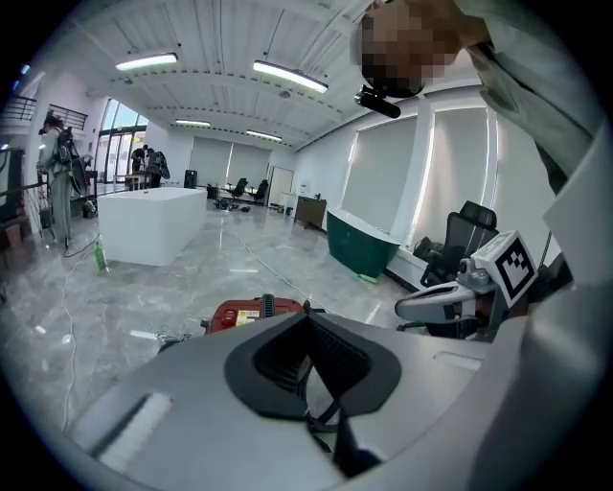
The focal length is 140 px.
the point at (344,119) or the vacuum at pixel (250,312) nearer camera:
the vacuum at pixel (250,312)
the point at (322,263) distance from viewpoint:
1.81 m
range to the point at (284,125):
3.93 m
